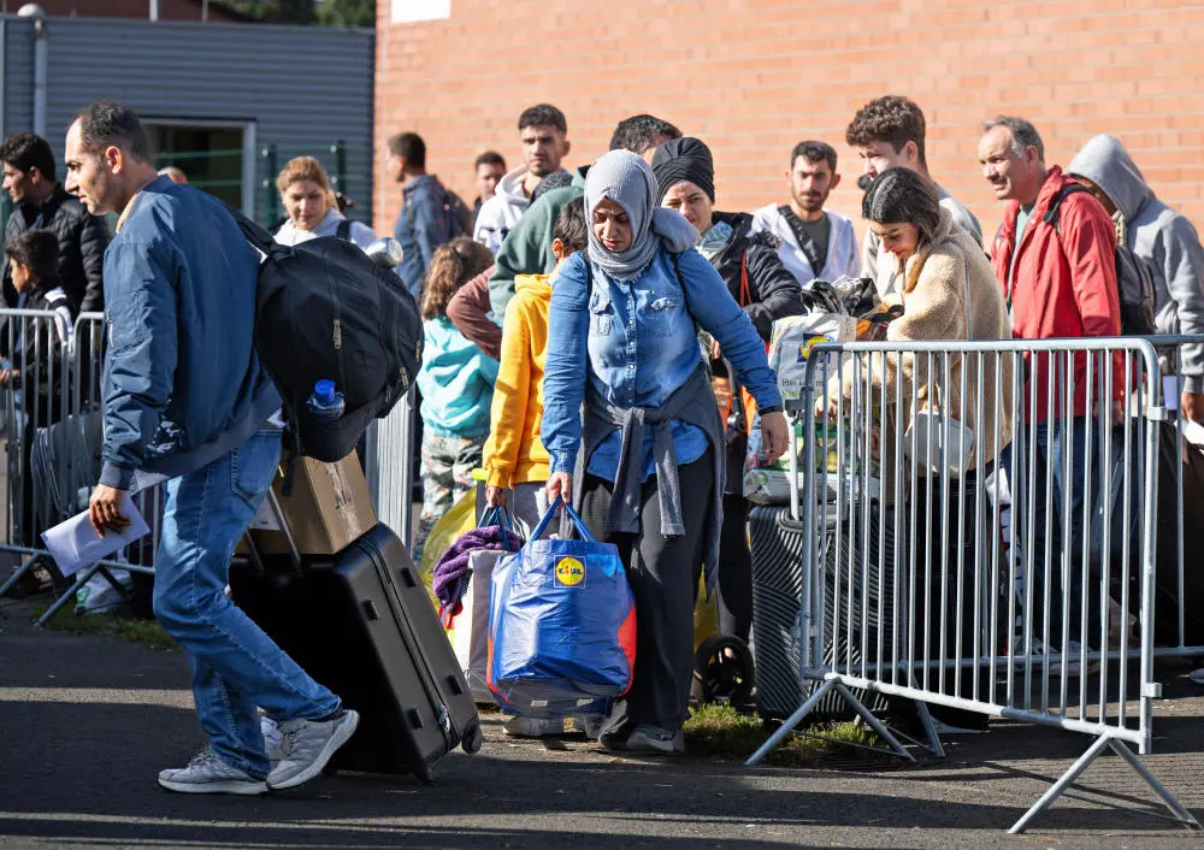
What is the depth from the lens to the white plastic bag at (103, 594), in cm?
1413.6
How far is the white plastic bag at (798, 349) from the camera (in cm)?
1004.3
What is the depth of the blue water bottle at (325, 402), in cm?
823.0
